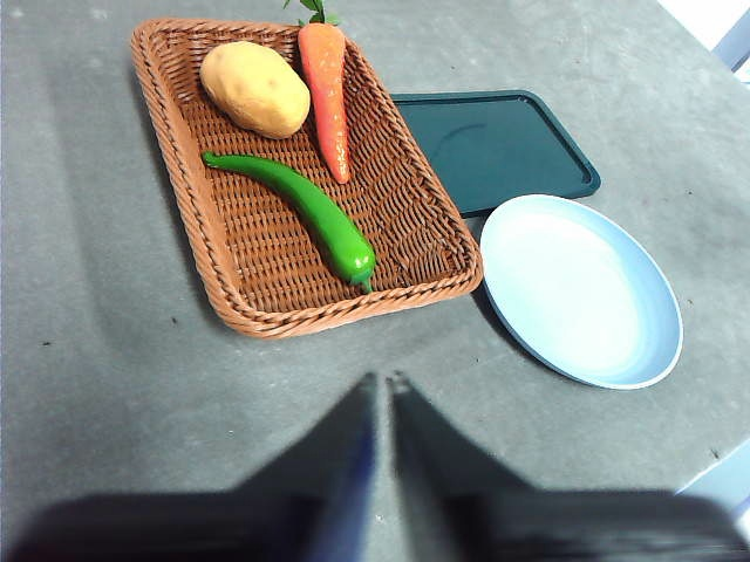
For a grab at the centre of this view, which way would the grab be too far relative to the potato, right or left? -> Right
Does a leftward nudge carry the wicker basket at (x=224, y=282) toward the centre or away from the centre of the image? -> Away from the centre
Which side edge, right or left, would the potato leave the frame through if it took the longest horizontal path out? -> Right
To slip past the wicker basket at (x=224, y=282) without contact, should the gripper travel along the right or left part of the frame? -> Right
